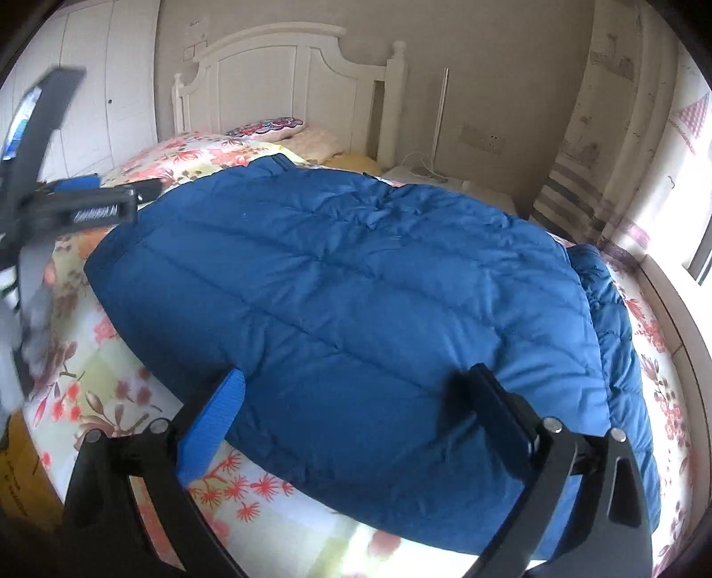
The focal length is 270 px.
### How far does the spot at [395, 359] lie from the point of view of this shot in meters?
0.114

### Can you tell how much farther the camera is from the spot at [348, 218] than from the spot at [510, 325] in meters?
0.071

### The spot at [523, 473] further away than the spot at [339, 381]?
no

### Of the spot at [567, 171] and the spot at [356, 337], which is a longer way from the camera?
spot at [567, 171]

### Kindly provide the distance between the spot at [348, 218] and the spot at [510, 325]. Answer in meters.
0.134

